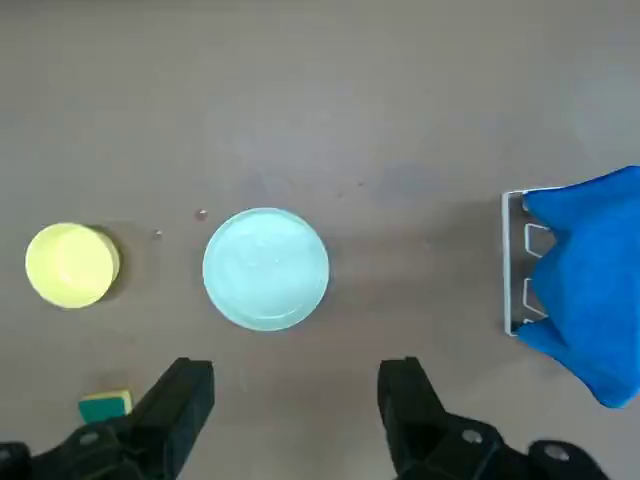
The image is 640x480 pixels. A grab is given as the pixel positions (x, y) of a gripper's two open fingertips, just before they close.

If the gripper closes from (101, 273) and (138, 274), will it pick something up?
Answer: Yes

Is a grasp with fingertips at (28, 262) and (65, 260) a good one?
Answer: Yes

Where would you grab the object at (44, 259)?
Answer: [[64, 211], [76, 243]]

